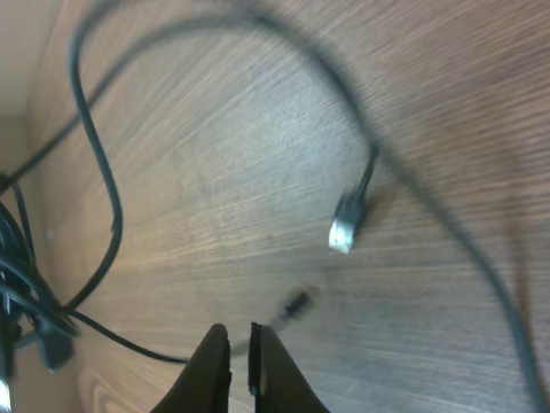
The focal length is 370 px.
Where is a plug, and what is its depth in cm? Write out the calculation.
Location: (350, 216)
Edge pixels: (333, 216), (361, 225)
Size in pixels = sqrt((361 - 333)^2 + (225 - 216)^2) = 29 px
Real size ≈ 1.6 cm
Depth = focal length * real size / size in pixels = 370 * 1.6 / 29 = 20.4 cm
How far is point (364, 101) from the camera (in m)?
0.182
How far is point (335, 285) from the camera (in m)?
0.213
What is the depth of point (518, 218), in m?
0.140
